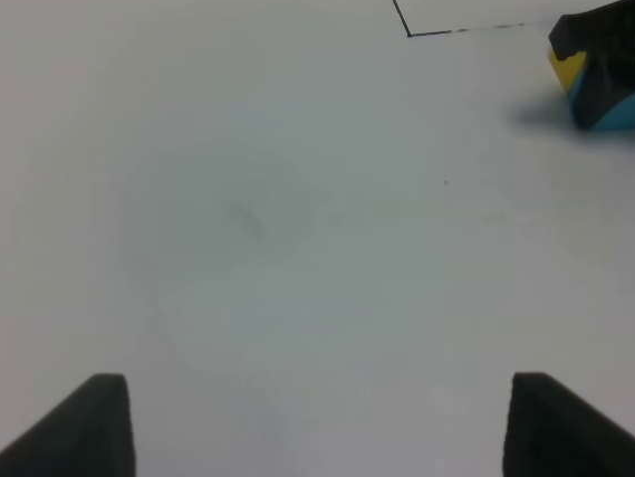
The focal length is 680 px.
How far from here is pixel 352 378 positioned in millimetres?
362

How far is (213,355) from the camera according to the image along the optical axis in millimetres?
366

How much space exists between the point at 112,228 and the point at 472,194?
0.224 m

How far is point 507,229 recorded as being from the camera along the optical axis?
41.7 centimetres

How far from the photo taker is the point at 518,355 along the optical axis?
37.3cm

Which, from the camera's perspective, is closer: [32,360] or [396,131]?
[32,360]

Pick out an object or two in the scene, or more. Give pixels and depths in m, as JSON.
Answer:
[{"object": "yellow cube", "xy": [567, 67], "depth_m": 0.473}, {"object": "blue cube", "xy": [618, 110], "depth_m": 0.438}]

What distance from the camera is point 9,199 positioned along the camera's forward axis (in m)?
0.416

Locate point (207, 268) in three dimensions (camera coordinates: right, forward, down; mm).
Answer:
(-64, 395, 18)

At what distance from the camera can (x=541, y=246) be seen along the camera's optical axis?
16.21 inches

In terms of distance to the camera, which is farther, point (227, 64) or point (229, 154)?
point (227, 64)

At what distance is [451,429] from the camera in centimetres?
35.0

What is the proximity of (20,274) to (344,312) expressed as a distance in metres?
0.186

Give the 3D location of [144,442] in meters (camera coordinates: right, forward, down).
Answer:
(-0.086, 0.339, 0.101)

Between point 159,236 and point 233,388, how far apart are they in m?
0.107

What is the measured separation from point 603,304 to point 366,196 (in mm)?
149

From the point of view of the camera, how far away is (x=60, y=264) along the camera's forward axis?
39.3cm

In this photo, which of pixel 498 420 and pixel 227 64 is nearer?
pixel 498 420
